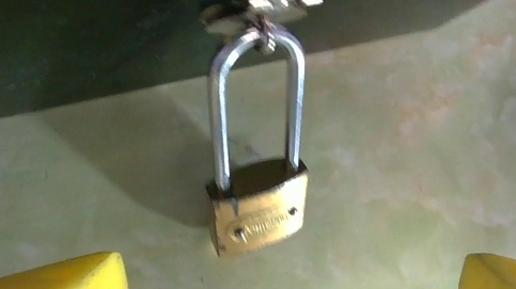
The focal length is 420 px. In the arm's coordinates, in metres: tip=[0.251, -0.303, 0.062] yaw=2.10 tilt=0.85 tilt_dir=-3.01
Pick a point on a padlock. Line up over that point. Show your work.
Padlock: at (258, 219)
Where the gripper would land: (249, 241)
Offset right in the picture ≈ 0.001 m
Offset up in the picture ≈ 0.006 m
Picture right, in the arm's axes = (cos(yaw), sin(yaw)) = (cos(2.10), sin(2.10)) = (-0.505, 0.863)
Picture up, in the arm's axes = (-sin(yaw), cos(yaw)) = (-0.863, -0.505)
Move = offset right · picture right + offset up · picture up = 0.001 · (-0.505, 0.863) + 0.006 · (-0.863, -0.505) = (-0.006, -0.002) m
New position = tip + move = (0.251, -0.303) + (-0.006, -0.002) = (0.245, -0.305) m
Length of the move = √((-0.006)² + (-0.002)²) = 0.006 m
Lined up to begin with (within 0.02 m)? 0.006 < 0.02, so yes
